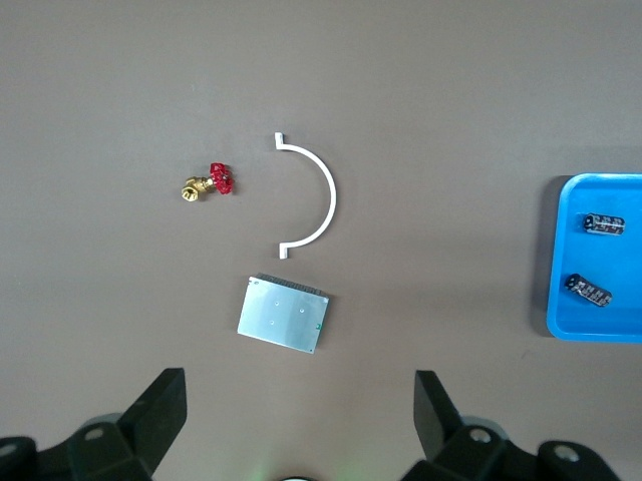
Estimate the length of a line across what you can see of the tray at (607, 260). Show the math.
True size ≈ 26.2 cm
Edge pixels: (594, 173), (594, 341)
Size in pixels = 341 - 173 = 168 px
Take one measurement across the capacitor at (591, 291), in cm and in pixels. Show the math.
True size ≈ 7.3 cm
Edge pixels: (567, 278), (609, 302)
Size in pixels = √((609 - 567)² + (302 - 278)²) = 48 px
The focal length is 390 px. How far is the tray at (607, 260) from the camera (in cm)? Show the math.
Distance from the camera = focal length × true size / size in pixels = 390 × 26.2 / 168 = 60.8 cm
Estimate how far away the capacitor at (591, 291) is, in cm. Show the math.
Distance from the camera = focal length × true size / size in pixels = 390 × 7.3 / 48 = 59.3 cm
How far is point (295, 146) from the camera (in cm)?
61.9
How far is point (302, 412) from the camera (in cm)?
68.8
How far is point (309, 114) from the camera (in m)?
0.610
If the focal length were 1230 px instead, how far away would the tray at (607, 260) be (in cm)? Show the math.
Distance from the camera = focal length × true size / size in pixels = 1230 × 26.2 / 168 = 191.8 cm
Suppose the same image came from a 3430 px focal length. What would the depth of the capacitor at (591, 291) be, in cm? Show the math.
Distance from the camera = focal length × true size / size in pixels = 3430 × 7.3 / 48 = 521.6 cm
